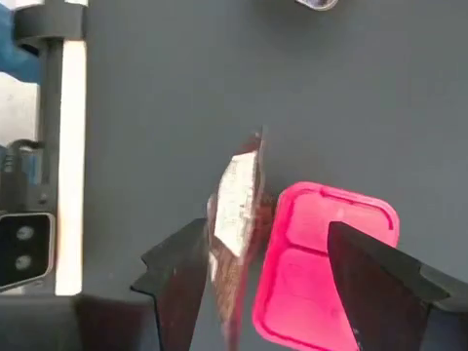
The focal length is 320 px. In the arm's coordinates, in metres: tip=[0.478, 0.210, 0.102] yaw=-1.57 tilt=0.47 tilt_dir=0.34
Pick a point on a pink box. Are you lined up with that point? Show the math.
Pink box: pixel (299, 316)
Where the gripper would land: (275, 226)
Gap right in the picture ≈ 0.009 m
Gap up in the picture ≈ -0.034 m
Picture right, in the arm's axes = (cos(yaw), sin(yaw)) = (cos(-1.57), sin(-1.57)) = (0.001, -1.000)
Picture up, in the arm's axes = (-sin(yaw), cos(yaw)) = (1.000, 0.001)
Move = gap right × picture right + gap up × picture up = 0.009 × (0.001, -1.000) + (-0.034) × (1.000, 0.001) = (-0.034, -0.009) m
New position = tip + move = (0.478, 0.210) + (-0.034, -0.009) = (0.444, 0.201) m
Distance to move = √((-0.034)² + (-0.009)²) = 0.035 m
Lined up (within 0.02 m)? 0.035 ≥ 0.02, so no
